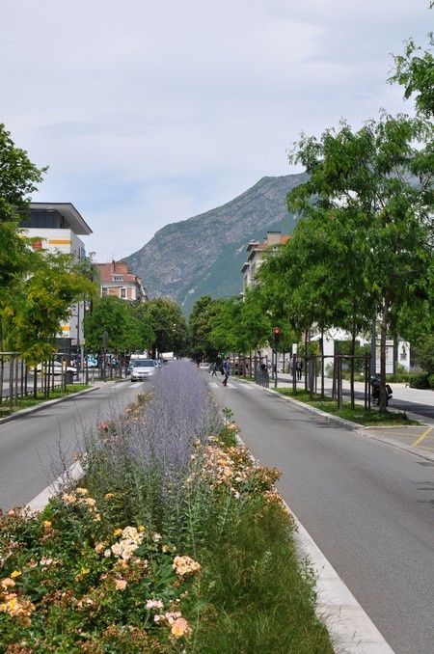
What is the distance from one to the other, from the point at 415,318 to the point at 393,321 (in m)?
18.6

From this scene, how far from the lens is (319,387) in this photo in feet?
209

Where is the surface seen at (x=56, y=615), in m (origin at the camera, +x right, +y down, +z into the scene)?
(-0.82, 1.47, 4.90)

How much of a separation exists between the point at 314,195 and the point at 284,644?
80.8 feet

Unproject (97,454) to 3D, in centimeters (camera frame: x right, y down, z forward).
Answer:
(-107, 114, 864)

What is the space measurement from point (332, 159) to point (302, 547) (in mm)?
19212

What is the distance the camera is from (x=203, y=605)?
4984mm

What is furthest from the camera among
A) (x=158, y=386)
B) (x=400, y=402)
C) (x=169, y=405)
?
(x=400, y=402)

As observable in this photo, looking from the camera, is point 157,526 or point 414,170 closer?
point 157,526

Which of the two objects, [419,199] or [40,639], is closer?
[40,639]

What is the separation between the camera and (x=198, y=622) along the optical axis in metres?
4.59

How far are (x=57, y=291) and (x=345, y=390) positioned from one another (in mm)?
20072

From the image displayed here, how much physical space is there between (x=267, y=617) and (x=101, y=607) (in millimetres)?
882

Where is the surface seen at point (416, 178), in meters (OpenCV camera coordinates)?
(5.48, -4.07, 26.53)

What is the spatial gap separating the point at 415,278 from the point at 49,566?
2015 cm

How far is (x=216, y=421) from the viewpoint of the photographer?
47.4 ft

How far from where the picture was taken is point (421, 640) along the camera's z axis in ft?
19.0

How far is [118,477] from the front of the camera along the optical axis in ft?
25.8

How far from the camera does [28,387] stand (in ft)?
192

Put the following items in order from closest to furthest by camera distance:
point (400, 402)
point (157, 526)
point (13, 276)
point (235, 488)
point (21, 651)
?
point (21, 651)
point (157, 526)
point (235, 488)
point (13, 276)
point (400, 402)

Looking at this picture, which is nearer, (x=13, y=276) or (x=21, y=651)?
(x=21, y=651)

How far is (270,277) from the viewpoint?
1769 inches

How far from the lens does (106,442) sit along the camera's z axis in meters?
8.82
